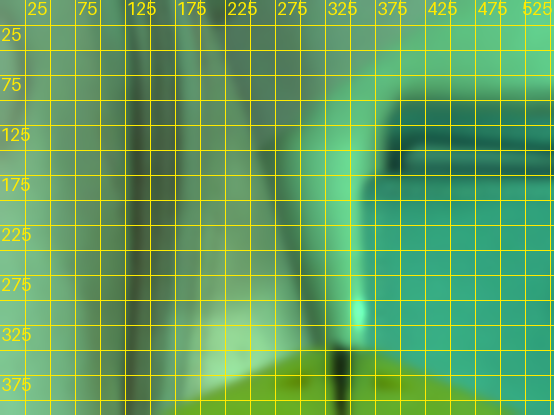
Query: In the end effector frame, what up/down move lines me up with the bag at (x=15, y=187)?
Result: 35 mm up
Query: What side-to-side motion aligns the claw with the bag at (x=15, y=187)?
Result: 45 mm left
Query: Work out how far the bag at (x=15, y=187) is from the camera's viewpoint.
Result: 79 mm
